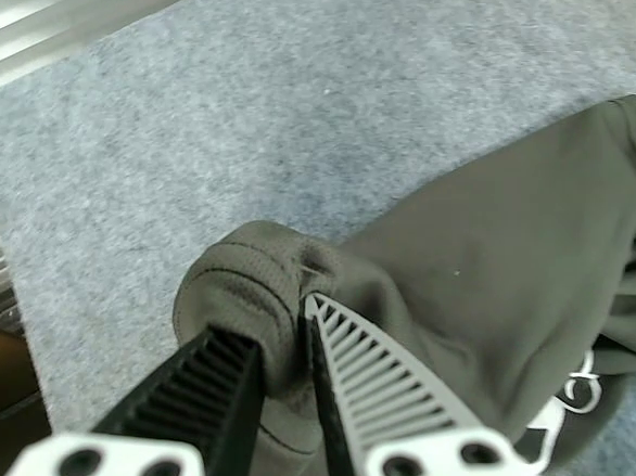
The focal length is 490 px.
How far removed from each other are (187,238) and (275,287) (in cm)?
17.5

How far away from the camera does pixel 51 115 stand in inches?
12.72

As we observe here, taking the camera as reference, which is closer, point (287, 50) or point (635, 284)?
point (635, 284)

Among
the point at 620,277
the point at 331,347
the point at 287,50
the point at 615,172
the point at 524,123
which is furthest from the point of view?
the point at 287,50

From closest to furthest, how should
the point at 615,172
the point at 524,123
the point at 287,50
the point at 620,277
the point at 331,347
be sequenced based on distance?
1. the point at 331,347
2. the point at 620,277
3. the point at 615,172
4. the point at 524,123
5. the point at 287,50

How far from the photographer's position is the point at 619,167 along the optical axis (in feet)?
0.826

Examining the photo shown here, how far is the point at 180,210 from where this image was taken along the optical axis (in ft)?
0.955

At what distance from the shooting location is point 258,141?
30.2 centimetres

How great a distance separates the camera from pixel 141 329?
268 mm

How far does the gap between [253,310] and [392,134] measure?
0.657ft

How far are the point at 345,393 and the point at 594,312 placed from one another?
0.168 meters

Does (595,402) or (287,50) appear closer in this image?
(595,402)

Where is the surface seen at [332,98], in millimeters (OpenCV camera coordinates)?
(9, -88, 307)

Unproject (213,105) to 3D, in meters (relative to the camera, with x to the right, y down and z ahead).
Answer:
(-0.068, -0.085, 0.314)

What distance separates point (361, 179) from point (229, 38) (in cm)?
14.1

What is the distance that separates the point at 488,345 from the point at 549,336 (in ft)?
0.084

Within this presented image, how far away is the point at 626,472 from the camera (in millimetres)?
224

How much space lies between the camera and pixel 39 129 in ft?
1.050

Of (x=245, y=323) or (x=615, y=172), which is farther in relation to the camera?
(x=615, y=172)

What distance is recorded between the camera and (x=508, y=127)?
0.288 meters

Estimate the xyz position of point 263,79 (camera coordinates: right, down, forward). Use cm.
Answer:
(-3.6, -10.3, 31.7)

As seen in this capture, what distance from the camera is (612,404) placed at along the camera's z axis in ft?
0.742

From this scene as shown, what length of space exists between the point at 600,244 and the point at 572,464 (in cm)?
10.1
